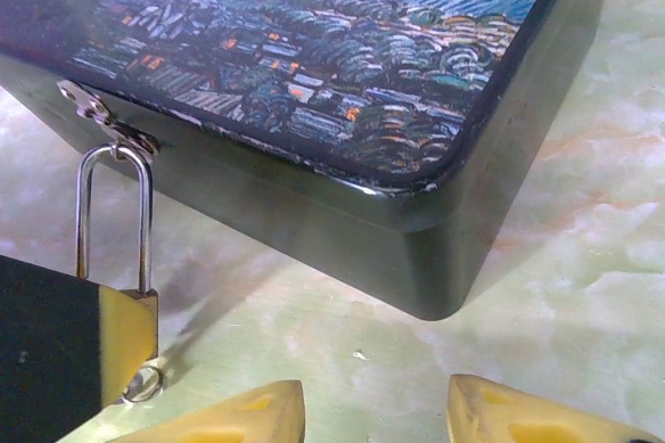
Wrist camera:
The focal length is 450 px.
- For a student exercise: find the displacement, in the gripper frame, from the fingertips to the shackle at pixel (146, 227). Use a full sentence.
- For the tool tip to get to the shackle at pixel (146, 227), move it 84 mm to the left, 3 mm up and 79 mm forward.
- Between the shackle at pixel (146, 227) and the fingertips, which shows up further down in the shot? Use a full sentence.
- In the shot, the fingertips appear further down.
